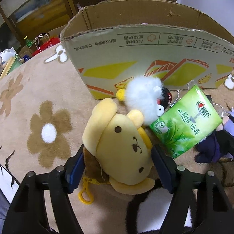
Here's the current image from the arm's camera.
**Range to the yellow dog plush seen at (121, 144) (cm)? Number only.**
9.8

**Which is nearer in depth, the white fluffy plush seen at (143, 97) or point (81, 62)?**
point (81, 62)

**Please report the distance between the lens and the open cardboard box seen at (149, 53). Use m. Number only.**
0.090

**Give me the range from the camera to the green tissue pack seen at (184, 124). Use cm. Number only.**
10.0

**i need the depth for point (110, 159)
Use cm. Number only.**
9.8

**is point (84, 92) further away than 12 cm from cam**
yes

